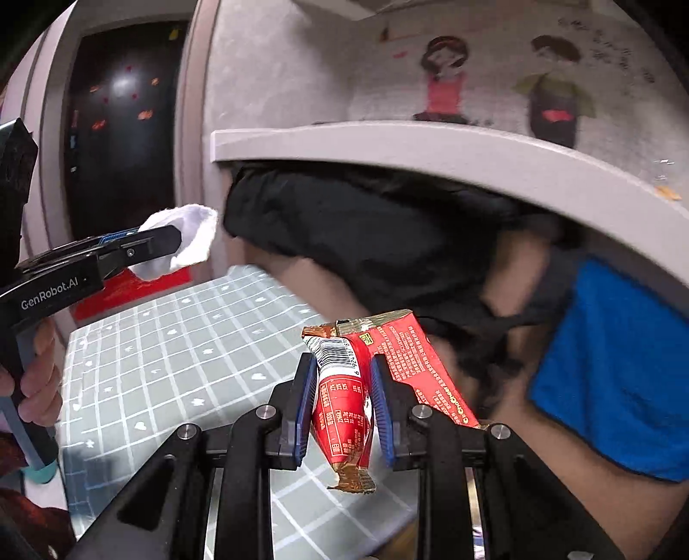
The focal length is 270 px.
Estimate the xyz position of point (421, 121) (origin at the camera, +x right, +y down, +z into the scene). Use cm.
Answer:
(27.9, -60.4, 77.1)

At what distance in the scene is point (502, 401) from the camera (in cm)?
25.6

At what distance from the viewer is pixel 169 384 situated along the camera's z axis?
0.317 meters

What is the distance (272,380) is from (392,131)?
0.356 m

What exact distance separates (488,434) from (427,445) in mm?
21

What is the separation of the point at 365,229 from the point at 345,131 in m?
0.134

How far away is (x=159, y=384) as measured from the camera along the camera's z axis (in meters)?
0.312

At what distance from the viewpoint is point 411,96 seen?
75.2 cm

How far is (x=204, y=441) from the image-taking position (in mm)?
65

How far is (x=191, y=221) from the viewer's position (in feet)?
0.471

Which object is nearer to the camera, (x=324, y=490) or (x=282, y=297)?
(x=324, y=490)

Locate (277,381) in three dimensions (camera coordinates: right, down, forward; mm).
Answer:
(-93, 127, 355)

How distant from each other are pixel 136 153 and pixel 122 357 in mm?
1999

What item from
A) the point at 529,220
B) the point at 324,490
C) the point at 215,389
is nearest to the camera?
the point at 529,220

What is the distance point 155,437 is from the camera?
0.237 m

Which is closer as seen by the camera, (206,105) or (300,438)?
(300,438)

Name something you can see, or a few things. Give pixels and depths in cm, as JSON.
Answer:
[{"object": "red snack wrapper", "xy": [349, 401], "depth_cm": 9.6}, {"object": "table", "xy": [172, 366], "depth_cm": 34.8}]

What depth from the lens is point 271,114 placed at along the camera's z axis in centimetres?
78.0
